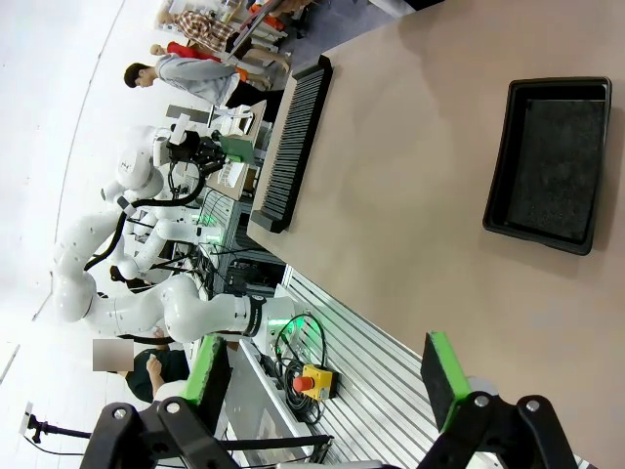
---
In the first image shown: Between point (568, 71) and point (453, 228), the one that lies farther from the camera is point (453, 228).
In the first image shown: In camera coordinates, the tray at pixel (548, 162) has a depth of 13 inches.
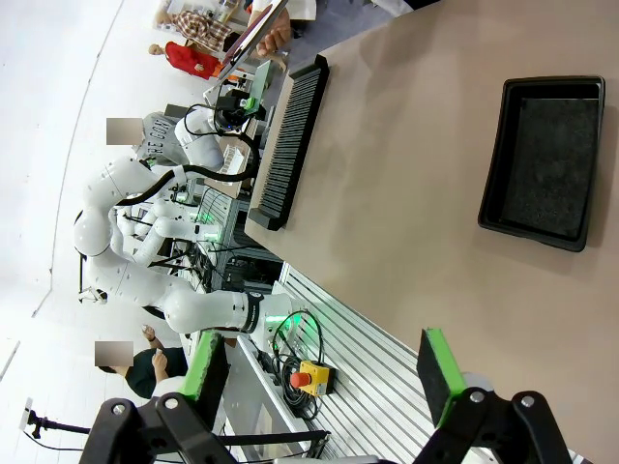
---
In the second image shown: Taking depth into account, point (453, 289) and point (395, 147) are 11 inches apart.
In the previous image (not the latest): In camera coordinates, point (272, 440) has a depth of 26 inches.
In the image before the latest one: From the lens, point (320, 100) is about 34 inches away.
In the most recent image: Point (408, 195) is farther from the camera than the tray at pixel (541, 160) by 8 inches.
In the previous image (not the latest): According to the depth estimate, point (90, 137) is 158 inches from the camera.
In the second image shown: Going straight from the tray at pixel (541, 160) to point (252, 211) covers 32 inches.
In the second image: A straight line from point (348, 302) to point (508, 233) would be 13 inches long.
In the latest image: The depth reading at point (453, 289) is 17 inches.
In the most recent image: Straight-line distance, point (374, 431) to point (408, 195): 20 inches.
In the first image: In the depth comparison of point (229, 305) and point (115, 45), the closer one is point (229, 305).
